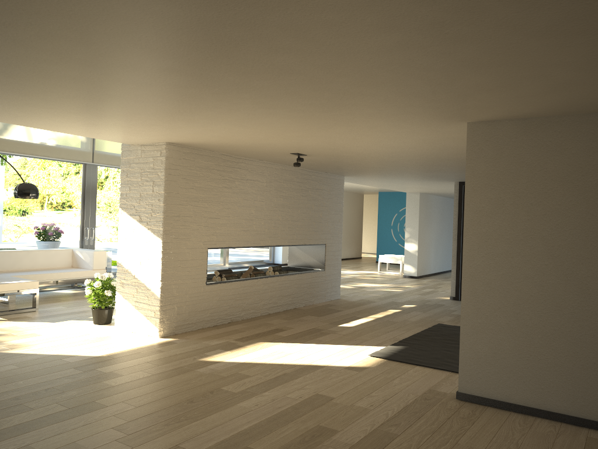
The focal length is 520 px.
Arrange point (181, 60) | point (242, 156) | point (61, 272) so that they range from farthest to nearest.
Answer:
point (61, 272) > point (242, 156) > point (181, 60)

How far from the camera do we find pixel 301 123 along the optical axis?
393cm

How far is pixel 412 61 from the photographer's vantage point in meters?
2.33

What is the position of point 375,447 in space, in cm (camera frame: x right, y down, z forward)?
(42, 125, 282)

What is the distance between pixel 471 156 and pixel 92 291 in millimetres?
4184

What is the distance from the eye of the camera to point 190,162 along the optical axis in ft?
17.9

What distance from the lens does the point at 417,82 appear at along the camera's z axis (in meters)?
2.69

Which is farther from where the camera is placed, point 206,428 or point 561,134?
point 561,134

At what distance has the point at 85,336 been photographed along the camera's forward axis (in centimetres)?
512

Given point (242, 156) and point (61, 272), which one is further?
point (61, 272)

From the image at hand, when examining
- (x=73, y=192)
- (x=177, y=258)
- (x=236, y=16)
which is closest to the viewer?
(x=236, y=16)

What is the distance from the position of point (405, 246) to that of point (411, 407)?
862cm

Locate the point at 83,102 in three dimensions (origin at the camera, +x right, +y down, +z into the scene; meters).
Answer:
(-1.43, -0.77, 3.44)

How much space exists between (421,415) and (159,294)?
2.89 meters

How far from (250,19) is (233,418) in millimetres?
2323

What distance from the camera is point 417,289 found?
9767 mm

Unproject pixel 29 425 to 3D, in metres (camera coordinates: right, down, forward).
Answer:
(-1.53, 1.18, 2.95)

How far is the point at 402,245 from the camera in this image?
15.6m

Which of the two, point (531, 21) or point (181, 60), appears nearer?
point (531, 21)

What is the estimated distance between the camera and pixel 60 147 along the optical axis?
8.51 metres

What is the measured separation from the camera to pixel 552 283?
3329mm

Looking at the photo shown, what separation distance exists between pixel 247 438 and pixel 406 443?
0.88m

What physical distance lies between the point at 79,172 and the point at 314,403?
696 cm
